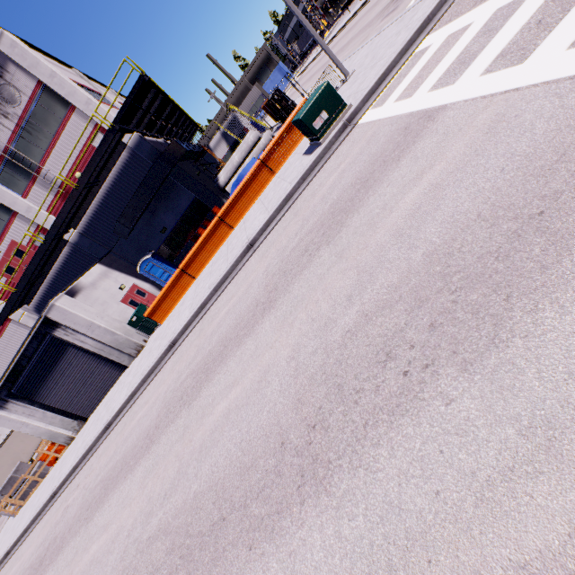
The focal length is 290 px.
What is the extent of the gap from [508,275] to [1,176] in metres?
26.6

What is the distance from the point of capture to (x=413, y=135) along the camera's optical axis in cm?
550

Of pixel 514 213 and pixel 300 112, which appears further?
pixel 300 112

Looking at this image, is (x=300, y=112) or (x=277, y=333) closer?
(x=277, y=333)

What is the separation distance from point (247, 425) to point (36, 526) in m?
16.7

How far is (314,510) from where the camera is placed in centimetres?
282

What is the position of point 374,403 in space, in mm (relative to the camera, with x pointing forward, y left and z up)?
(2951, -890, -1194)

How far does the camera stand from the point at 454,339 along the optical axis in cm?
267

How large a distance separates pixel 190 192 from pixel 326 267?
18.1 m

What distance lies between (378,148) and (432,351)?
17.4 feet

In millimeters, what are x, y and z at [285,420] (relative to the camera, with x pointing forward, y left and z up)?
(3875, 30, -1798)

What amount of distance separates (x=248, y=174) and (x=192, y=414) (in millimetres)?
10585

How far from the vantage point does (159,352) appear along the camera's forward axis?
11836mm

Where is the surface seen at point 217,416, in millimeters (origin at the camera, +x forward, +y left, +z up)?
(5438, 1317, -2438)

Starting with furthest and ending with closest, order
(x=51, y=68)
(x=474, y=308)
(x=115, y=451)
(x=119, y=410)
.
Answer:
(x=51, y=68)
(x=119, y=410)
(x=115, y=451)
(x=474, y=308)

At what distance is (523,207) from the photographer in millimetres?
2852

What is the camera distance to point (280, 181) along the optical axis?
1177 centimetres

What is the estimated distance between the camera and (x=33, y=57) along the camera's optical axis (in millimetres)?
16094

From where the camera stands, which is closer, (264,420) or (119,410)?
(264,420)

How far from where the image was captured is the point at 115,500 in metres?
7.20

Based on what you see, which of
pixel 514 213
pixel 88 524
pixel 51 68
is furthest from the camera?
pixel 51 68

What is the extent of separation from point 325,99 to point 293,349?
8405 millimetres

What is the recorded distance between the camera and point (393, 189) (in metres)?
4.98
